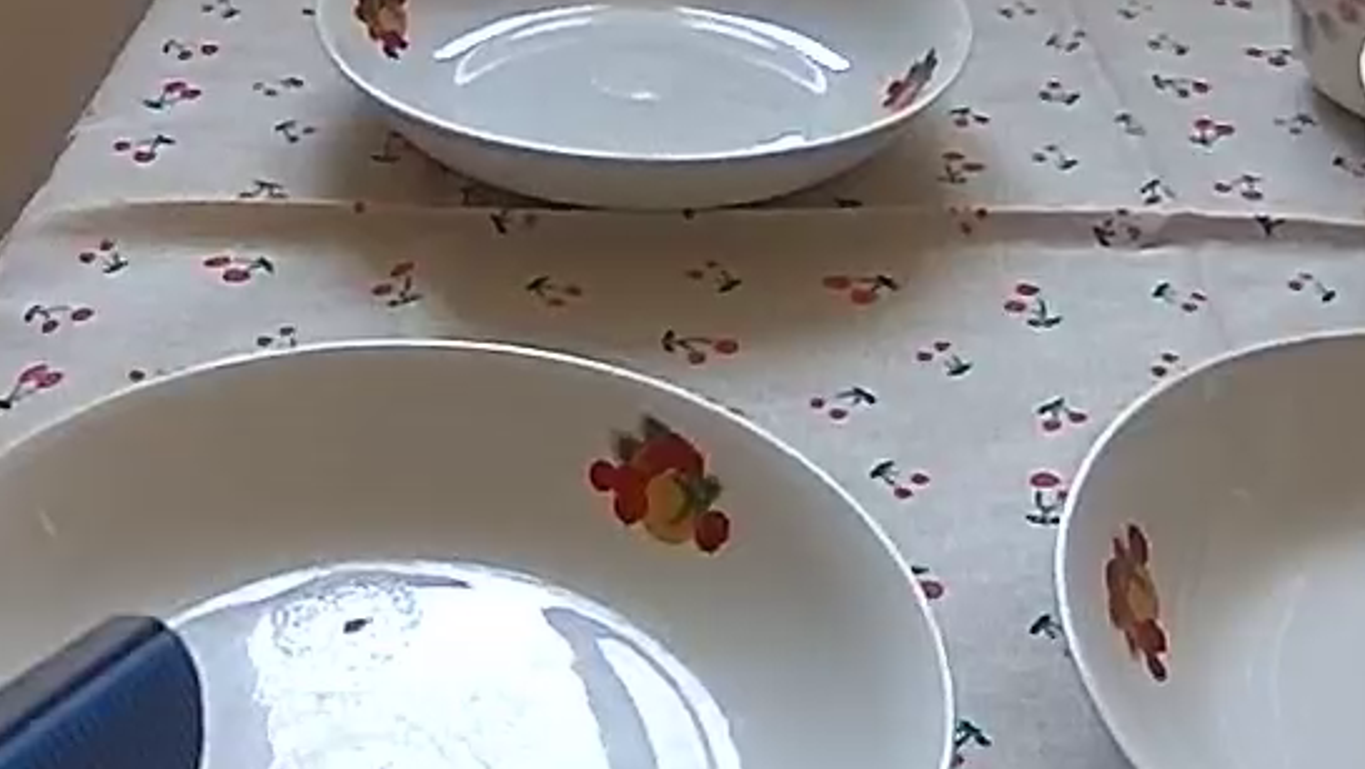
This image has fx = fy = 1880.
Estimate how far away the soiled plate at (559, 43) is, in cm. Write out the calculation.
Real size: about 17.5 cm
Opposite edges: (326, 47), (968, 47)
Size in the image = 968 - 326 = 642 px
Distance = focal length * real size / size in the image = 1880 * 17.5 / 642 = 51.2 cm
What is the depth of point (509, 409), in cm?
35.5
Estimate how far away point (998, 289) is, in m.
0.46
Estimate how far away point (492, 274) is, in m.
0.44
